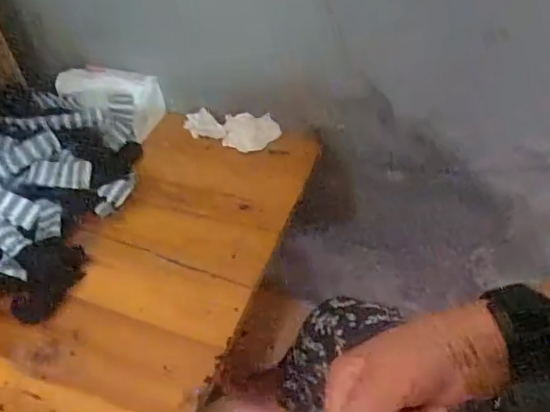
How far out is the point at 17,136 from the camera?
0.662 m

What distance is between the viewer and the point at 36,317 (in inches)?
23.24

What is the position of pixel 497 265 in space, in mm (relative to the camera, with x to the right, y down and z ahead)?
(343, 92, 823)

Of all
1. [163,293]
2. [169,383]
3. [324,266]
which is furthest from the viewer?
[324,266]

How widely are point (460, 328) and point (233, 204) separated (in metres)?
0.389

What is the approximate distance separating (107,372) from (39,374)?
7.1cm

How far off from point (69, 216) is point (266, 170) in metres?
0.266

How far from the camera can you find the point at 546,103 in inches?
23.44

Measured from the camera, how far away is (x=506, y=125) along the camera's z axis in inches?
24.78

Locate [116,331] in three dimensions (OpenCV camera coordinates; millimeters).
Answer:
(-172, 136, 566)

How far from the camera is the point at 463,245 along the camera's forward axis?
82.1 centimetres

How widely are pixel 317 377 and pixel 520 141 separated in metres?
0.366

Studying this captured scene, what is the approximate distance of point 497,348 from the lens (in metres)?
0.335

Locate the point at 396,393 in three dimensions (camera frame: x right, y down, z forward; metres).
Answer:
(0.070, 0.108, 0.308)

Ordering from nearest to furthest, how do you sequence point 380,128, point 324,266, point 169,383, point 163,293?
point 169,383 → point 163,293 → point 380,128 → point 324,266

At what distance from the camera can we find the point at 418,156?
707 mm

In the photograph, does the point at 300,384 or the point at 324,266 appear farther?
the point at 324,266

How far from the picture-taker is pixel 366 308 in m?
0.594

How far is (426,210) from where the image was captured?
0.790m

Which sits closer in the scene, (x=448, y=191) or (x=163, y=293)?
(x=163, y=293)

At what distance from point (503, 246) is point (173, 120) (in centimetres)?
52.8

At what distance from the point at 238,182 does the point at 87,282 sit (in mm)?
233

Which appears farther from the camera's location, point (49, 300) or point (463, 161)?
point (463, 161)
